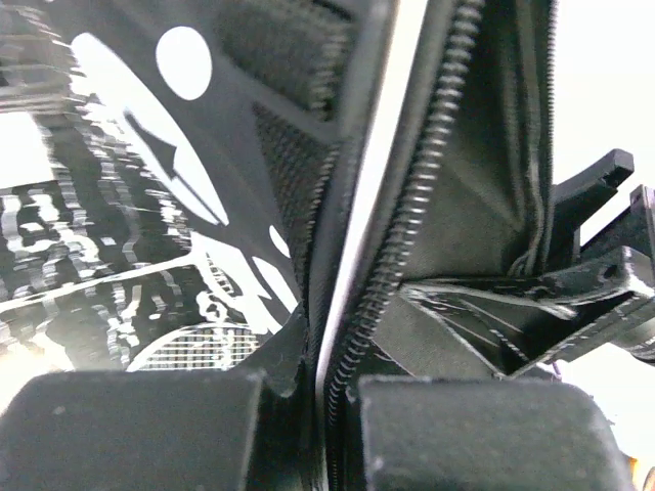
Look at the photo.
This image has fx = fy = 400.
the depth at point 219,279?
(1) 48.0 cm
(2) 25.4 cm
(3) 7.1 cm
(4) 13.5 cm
(1)
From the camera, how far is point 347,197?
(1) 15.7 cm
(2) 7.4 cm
(2)
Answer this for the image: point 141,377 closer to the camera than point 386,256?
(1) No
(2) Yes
(2)
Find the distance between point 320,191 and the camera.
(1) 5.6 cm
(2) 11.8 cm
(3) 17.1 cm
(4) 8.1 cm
(4)
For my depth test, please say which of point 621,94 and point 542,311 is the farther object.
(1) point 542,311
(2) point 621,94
(2)
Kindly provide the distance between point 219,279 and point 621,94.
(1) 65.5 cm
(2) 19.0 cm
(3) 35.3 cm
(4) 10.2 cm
(1)
